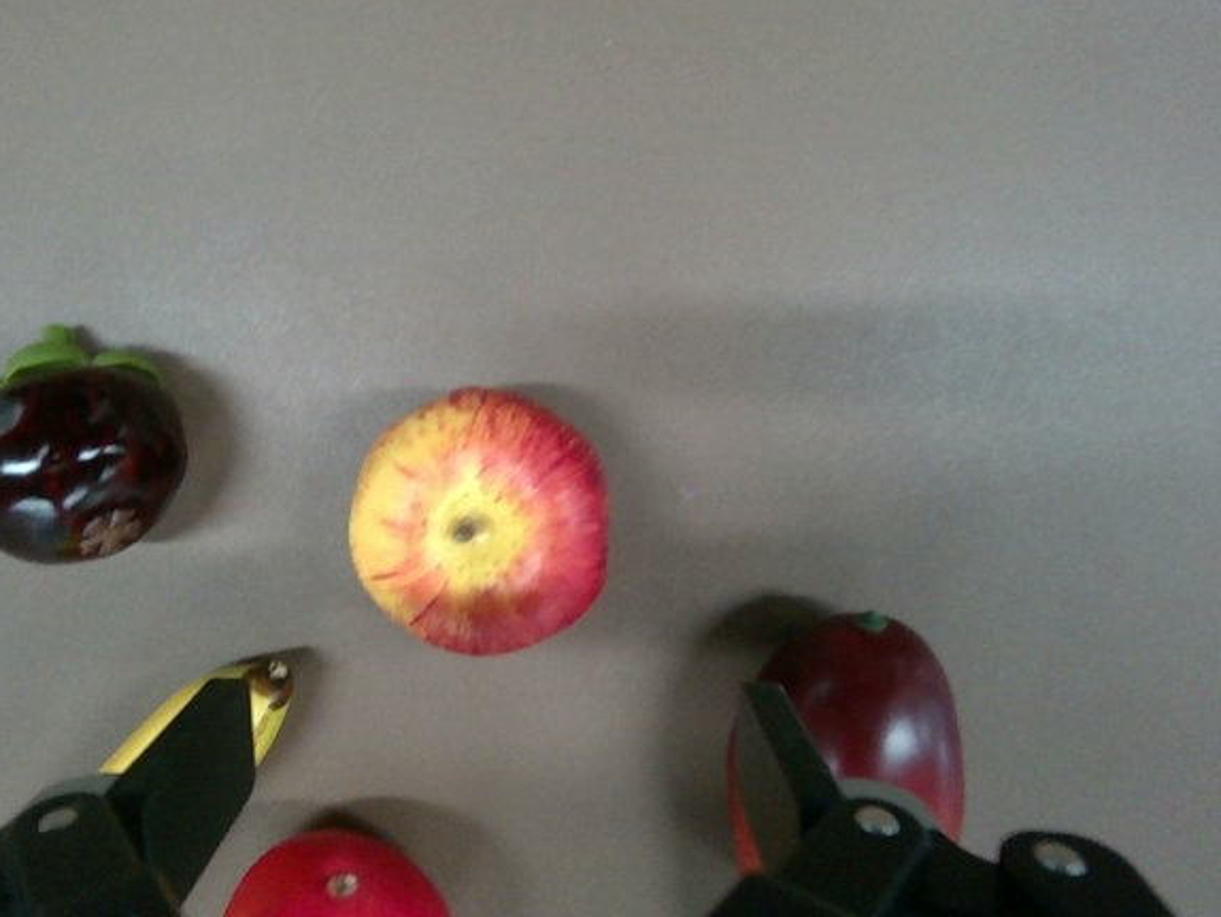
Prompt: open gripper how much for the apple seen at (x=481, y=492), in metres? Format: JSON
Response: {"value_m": 0.067}

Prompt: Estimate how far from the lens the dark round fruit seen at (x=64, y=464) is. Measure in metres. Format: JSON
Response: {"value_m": 0.221}

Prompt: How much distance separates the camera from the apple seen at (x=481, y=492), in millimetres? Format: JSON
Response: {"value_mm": 210}

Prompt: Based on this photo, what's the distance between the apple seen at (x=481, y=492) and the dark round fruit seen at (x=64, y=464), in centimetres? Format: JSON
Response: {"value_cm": 11.4}

